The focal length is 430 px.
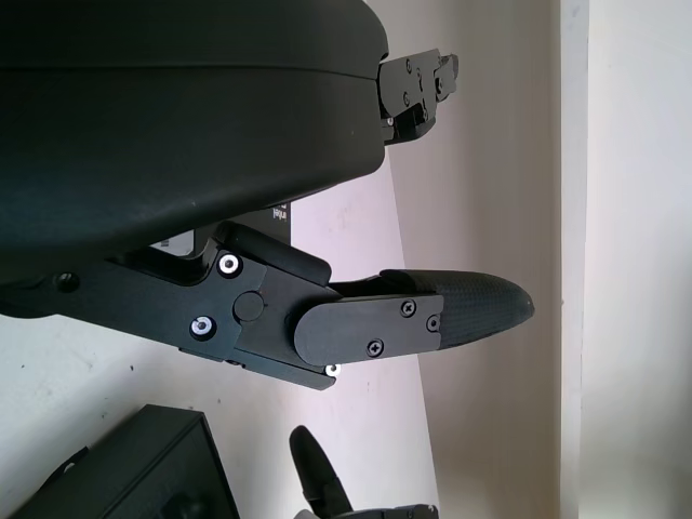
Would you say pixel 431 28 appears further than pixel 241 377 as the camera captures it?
Yes

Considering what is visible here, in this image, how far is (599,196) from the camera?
45.0 cm

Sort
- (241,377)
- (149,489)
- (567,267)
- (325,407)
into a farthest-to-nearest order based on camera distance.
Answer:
(567,267) → (325,407) → (241,377) → (149,489)

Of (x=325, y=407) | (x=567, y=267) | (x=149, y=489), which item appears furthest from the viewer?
(x=567, y=267)

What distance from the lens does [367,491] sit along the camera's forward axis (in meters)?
0.371

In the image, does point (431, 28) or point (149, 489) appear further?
point (431, 28)

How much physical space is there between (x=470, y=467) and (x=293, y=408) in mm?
455

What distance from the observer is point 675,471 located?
522 mm

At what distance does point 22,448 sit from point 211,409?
8.3cm

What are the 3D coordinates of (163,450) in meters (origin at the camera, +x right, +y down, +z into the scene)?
(-0.060, 0.064, 0.139)

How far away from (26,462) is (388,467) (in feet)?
1.167

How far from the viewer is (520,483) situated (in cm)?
58.9

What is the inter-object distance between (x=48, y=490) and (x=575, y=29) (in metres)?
0.469

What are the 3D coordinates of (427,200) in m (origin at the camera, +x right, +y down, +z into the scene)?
(0.100, -0.067, 0.515)

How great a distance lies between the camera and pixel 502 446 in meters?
0.580

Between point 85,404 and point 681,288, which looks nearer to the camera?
point 85,404

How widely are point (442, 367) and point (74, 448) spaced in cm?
49.2

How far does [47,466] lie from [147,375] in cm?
4.4

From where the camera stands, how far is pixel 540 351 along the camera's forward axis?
514 millimetres

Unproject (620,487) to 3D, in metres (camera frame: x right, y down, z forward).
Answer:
(0.362, 0.305, 0.554)

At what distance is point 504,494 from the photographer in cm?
60.6

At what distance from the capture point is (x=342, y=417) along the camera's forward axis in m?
0.335

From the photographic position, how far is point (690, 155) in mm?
410
